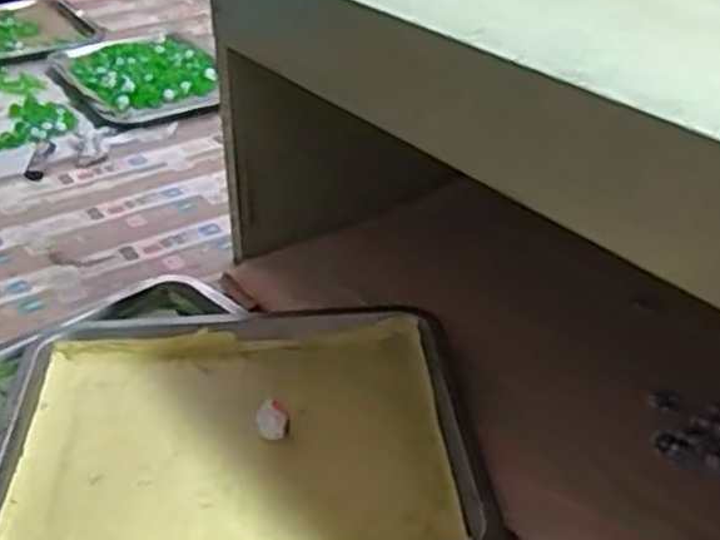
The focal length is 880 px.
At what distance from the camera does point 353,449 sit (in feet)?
1.863

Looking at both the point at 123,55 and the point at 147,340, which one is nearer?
the point at 147,340

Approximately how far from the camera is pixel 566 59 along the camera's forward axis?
0.442 metres

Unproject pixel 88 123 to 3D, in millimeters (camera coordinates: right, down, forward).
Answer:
(-327, -174, 1055)

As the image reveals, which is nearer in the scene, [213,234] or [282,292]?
[282,292]

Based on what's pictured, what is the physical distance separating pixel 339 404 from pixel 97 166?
0.506m

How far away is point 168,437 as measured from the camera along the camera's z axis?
57.5cm

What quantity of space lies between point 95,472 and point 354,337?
21.4 cm

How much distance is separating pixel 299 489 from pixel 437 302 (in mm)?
259

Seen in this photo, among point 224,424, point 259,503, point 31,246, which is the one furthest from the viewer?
point 31,246

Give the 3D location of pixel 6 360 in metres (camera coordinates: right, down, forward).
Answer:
(-0.270, 0.069, 0.659)

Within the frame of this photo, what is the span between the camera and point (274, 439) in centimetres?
57.2

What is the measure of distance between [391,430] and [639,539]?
16.6 cm

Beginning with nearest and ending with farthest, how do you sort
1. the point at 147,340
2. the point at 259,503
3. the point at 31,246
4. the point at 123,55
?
1. the point at 259,503
2. the point at 147,340
3. the point at 31,246
4. the point at 123,55

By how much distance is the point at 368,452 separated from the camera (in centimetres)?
56.4

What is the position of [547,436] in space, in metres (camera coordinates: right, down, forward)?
(0.124, 0.111, 0.582)

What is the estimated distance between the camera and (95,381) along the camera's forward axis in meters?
0.622

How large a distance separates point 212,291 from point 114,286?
3.86 inches

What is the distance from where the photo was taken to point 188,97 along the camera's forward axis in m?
1.129

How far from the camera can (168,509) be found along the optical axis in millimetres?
518

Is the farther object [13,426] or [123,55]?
[123,55]

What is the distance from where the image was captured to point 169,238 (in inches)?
33.19

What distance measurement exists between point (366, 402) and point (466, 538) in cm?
14.4
